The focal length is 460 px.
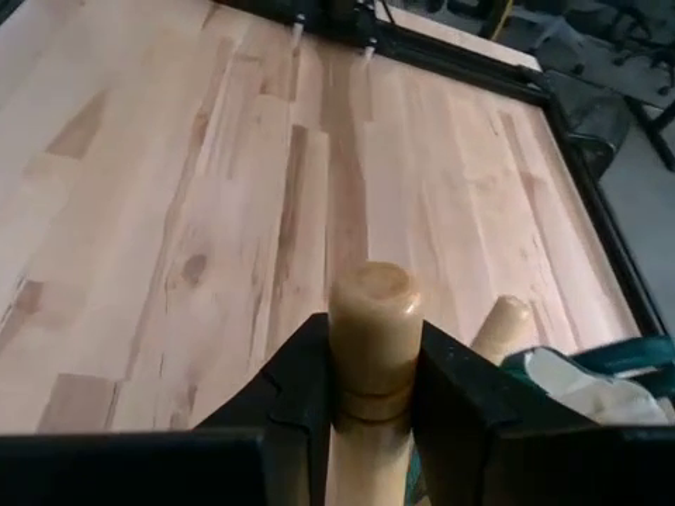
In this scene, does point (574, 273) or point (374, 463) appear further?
point (574, 273)

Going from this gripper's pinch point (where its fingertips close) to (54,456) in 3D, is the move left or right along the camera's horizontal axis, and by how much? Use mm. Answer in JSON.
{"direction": "left", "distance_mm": 30}

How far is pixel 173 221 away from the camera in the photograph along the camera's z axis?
15.44 inches

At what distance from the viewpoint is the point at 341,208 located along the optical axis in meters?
0.469

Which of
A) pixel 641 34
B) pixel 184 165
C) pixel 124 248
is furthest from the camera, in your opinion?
pixel 641 34

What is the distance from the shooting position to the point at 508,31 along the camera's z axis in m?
3.350

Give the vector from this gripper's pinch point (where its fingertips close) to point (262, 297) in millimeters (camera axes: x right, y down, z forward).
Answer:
(-71, 18, 267)

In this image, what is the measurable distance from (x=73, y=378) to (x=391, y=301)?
294 millimetres

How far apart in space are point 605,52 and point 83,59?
441.8cm

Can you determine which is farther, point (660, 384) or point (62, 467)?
point (660, 384)

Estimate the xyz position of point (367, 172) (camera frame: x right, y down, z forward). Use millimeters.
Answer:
(34, -92, 517)

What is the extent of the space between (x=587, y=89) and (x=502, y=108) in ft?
10.137

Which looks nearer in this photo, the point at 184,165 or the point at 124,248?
the point at 124,248

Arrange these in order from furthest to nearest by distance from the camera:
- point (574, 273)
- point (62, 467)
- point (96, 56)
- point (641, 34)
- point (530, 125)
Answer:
point (641, 34)
point (530, 125)
point (574, 273)
point (96, 56)
point (62, 467)

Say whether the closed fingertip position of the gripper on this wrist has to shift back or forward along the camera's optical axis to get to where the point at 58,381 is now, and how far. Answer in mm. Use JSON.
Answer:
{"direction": "forward", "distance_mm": 179}

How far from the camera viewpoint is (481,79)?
2.402ft

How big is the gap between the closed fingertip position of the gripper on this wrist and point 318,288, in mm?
292

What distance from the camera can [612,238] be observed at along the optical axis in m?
0.577

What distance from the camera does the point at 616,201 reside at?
246.2 centimetres

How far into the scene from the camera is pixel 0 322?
298mm

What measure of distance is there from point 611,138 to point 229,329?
1878mm

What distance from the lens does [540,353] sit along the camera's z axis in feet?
0.839

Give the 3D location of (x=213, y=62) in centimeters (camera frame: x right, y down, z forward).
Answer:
(-15.0, -23.0, 54.4)

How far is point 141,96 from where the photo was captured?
0.471 meters

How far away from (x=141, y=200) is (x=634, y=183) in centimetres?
297.8

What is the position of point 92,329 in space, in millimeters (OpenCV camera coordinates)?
(-173, 54, 316)

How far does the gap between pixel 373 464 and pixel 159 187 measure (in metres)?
0.372
